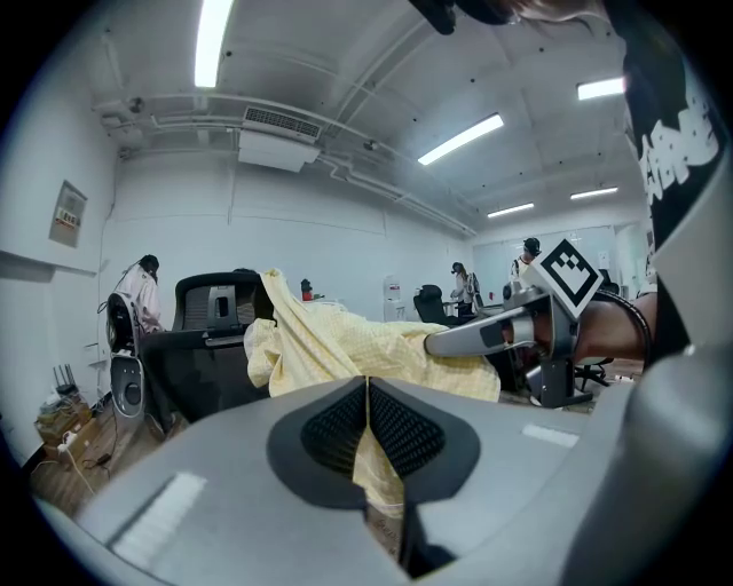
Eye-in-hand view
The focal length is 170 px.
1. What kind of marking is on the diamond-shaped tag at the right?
It has a blocky black and white pattern, like a square code.
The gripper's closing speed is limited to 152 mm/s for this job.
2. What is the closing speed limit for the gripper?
152 mm/s
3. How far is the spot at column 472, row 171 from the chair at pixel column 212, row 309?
roughly 16.0ft
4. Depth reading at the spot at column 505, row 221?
About 14.0ft.
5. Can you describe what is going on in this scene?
A gripper is close to a pale yellow cloth, which another gripper device on the right also appears to be holding. Behind it is a white-walled room with office chairs, and several people are in the background. Long ceiling lights brighten the space.
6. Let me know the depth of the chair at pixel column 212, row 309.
Close to 1.0ft.
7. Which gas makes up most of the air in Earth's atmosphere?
Nitrogen
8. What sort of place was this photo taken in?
An indoor office or lab-like room
